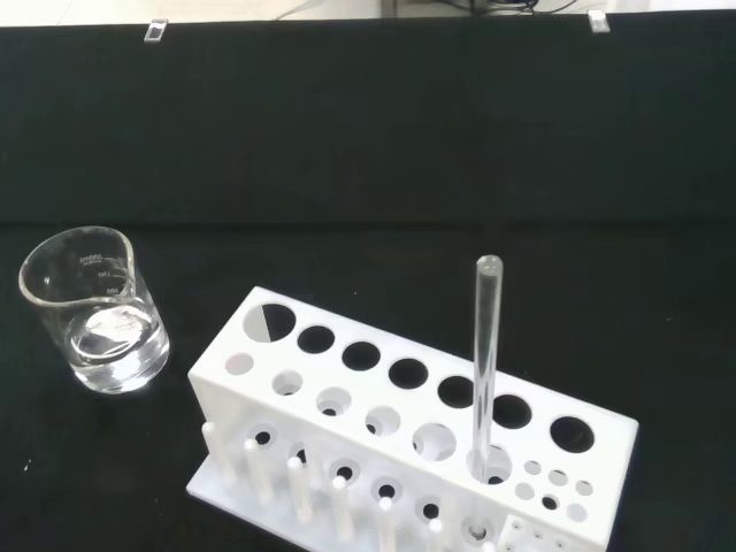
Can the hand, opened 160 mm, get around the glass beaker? yes
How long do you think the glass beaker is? 113 mm, roughly.
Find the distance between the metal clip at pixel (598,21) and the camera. Around 794 mm.
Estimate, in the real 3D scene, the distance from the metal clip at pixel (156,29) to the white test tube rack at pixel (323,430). They're about 623 mm apart.
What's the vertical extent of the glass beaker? It stands 97 mm high.
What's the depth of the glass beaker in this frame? About 477 mm.
